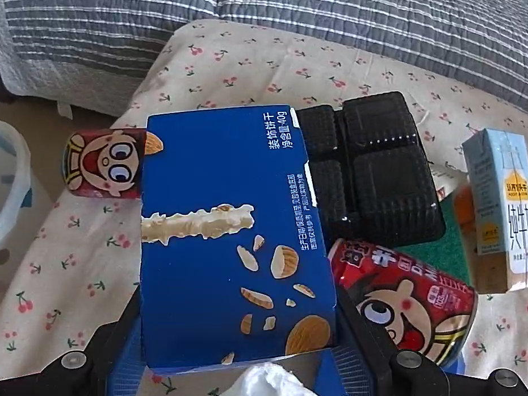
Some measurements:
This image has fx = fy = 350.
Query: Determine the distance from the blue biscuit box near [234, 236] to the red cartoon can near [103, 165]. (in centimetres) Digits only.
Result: 14.9
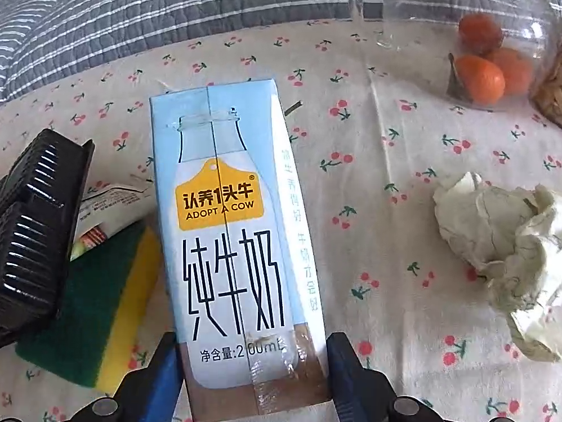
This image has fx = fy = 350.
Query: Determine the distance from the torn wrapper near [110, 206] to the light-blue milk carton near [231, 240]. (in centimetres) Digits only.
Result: 8.6
